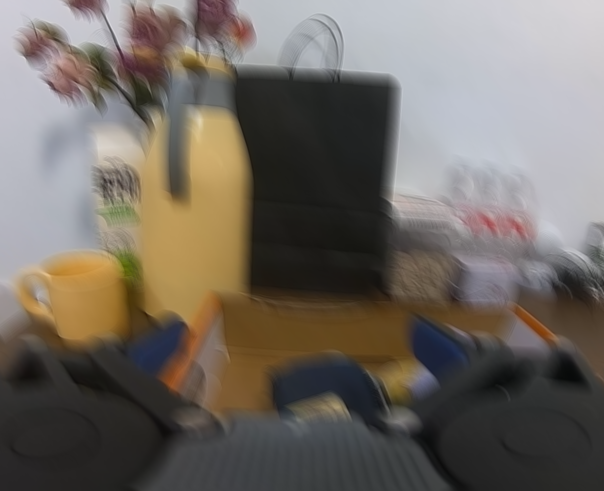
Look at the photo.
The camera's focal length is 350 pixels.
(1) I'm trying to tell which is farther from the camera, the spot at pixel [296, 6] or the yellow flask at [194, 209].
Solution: I think the spot at pixel [296, 6].
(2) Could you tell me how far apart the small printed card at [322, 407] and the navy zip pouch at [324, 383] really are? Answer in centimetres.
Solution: Close to 2.8 cm.
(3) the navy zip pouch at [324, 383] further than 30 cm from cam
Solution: No
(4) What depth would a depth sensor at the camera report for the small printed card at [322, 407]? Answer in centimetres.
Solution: 19.4 cm or so.
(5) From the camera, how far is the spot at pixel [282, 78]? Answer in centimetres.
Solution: The camera is 46.4 cm from the spot at pixel [282, 78].
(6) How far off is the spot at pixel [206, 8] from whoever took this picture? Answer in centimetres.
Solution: 35.3 cm, roughly.
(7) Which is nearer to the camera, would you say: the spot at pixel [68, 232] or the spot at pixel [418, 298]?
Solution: The spot at pixel [418, 298], it seems.
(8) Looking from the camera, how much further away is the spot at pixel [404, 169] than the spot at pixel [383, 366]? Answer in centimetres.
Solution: Roughly 24.6 cm farther from the camera.
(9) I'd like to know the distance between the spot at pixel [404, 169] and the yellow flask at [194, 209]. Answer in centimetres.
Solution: Close to 38.7 cm.
